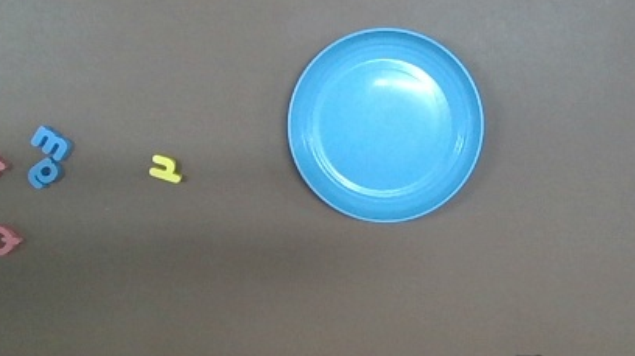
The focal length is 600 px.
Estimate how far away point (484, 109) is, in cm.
63.2
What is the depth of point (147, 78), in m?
0.631
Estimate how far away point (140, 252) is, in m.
0.652
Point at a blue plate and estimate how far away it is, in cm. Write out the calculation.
Position in the image: (386, 122)
Edge pixels: (288, 125), (483, 125)
Apparent size = 483 − 288 = 195 px
True size ≈ 19.8 cm
Depth = focal length × true size / apparent size = 600 × 19.8 / 195 = 60.9 cm
